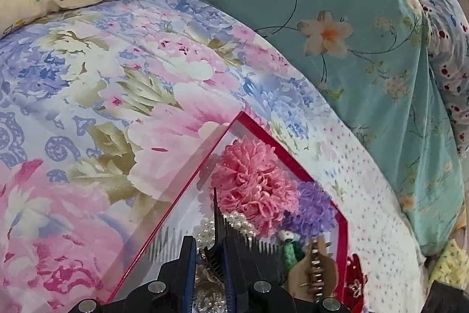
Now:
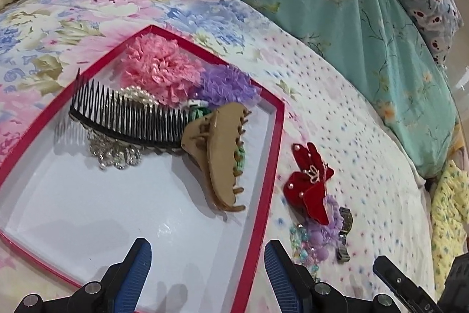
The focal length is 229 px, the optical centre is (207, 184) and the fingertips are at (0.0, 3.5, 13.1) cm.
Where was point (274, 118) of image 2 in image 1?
[337, 236]
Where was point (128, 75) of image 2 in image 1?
[230, 197]
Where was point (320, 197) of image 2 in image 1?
[360, 311]
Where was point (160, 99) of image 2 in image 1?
[255, 227]
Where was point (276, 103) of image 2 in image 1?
[341, 222]
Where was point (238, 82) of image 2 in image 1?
[321, 204]
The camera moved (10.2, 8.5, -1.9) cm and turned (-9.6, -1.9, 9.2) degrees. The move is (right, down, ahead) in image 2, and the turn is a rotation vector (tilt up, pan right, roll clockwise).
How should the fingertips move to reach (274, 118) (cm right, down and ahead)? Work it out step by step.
Same point in image 1: (337, 236)
Lens distortion: too large to triangulate
Depth: about 30.0 cm
Right of the camera: about 9.4 cm
Down from the camera: about -9.3 cm
From the fingertips = (right, down, depth) - fingertips = (9.4, -9.3, 30.0) - (0.0, 3.5, 13.1) = (9.4, -12.8, 16.9) cm
Is that point where the fingertips would close? no
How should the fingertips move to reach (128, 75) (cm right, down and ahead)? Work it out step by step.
Same point in image 1: (230, 197)
Lens distortion: too large to triangulate
Depth: about 19.6 cm
Right of the camera: about -7.7 cm
Down from the camera: about -10.7 cm
From the fingertips = (right, down, depth) - fingertips = (-7.7, -10.7, 19.6) - (0.0, 3.5, 13.1) = (-7.7, -14.2, 6.5) cm
Is that point where the fingertips would close? no
